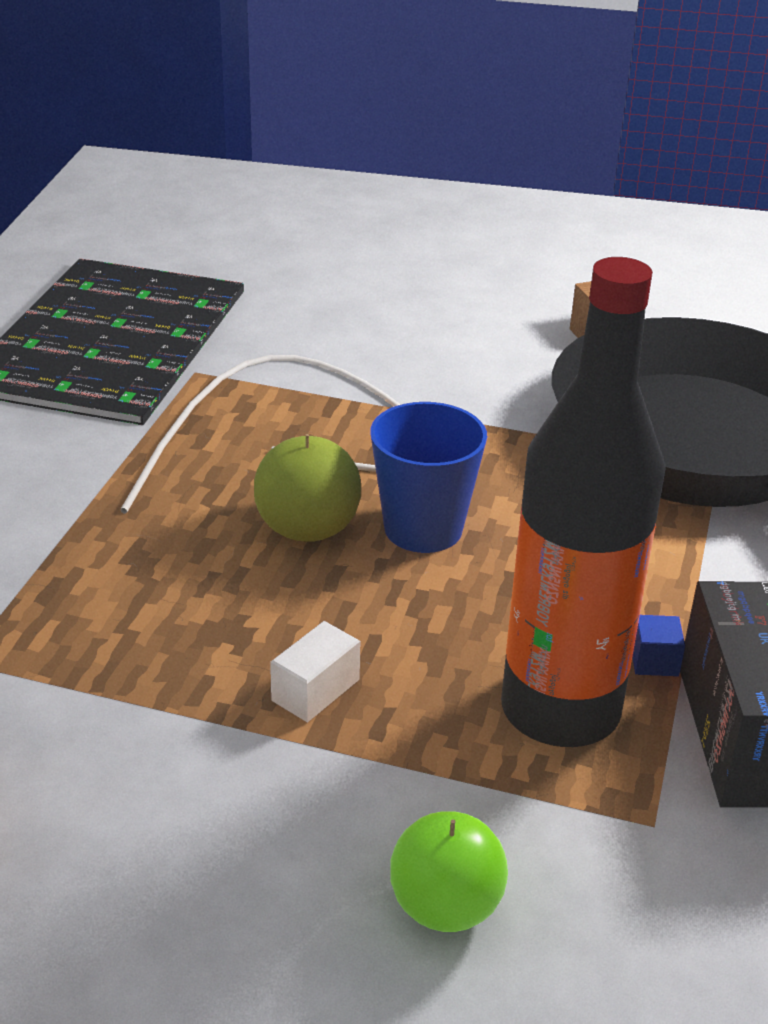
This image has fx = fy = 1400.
From the viewpoint of this photo, the cup at pixel (426,490) is 95.9 centimetres away.
The bottle at pixel (586,529) is at a depth of 75.4 centimetres.
The camera sees the book at pixel (110,339) at a depth of 121.9 centimetres.
